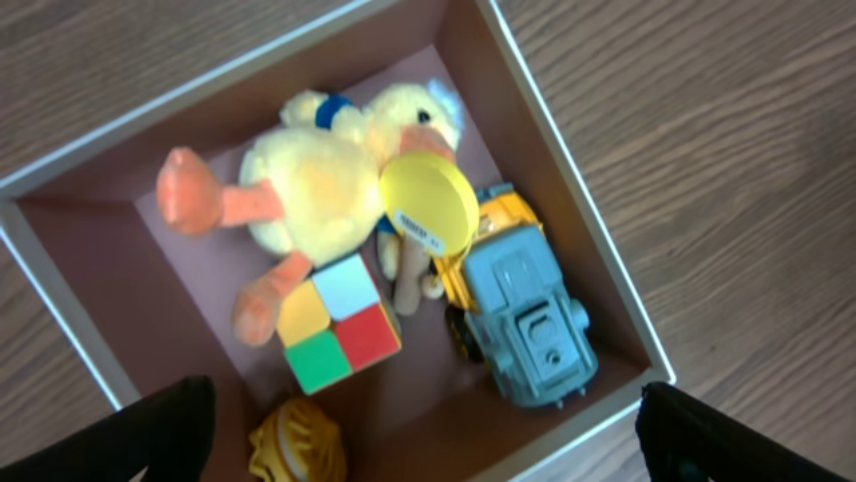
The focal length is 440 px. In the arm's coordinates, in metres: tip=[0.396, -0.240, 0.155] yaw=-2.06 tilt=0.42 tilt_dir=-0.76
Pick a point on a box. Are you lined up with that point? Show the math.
Box: at (131, 287)
Spot straight below the gripper: (396, 293)
Offset right in the image: about -0.119 m
Offset up in the image: about 0.007 m
Image right, in the arm's axes = (cos(yaw), sin(yaw)) = (cos(-2.06), sin(-2.06)) = (-0.470, -0.883)
Image up, in the arm's axes = (-sin(yaw), cos(yaw)) = (0.883, -0.470)
Move = offset right * image right + offset up * image up = -0.119 * (-0.470, -0.883) + 0.007 * (0.883, -0.470) = (0.062, 0.102) m
Goal = tip + move = (0.396, -0.240) + (0.062, 0.102) = (0.458, -0.138) m
Distance to move = sqrt(0.062^2 + 0.102^2) = 0.119 m
Lined up (within 0.02 m)? 0.119 >= 0.02, so no
